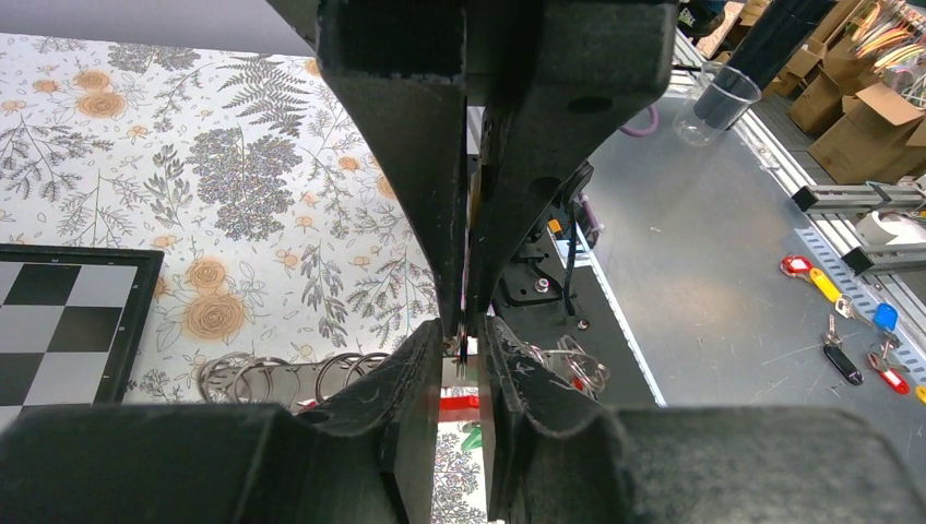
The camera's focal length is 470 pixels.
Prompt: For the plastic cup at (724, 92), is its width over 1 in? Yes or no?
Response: Yes.

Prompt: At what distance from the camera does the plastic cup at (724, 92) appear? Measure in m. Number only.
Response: 0.653

